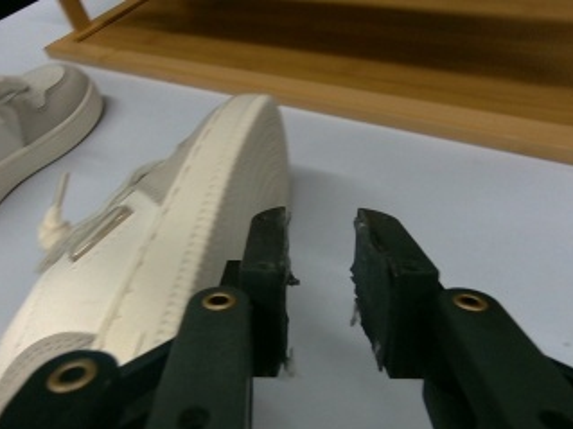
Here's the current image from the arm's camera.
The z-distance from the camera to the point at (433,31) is 0.303 m.
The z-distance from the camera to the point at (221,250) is 0.119 m.
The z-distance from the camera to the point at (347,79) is 0.274 m.
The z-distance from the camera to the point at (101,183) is 0.241 m.
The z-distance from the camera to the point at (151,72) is 0.316 m.
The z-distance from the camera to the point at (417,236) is 0.186 m.
